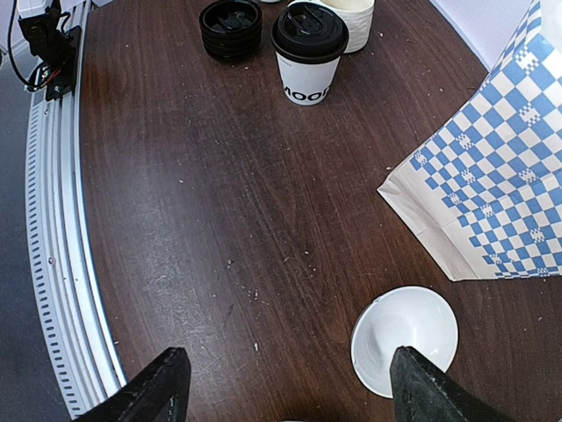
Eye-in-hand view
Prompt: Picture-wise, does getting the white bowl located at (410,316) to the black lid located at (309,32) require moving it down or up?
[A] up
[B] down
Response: A

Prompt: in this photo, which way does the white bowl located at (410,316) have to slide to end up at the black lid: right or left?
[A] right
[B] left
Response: B

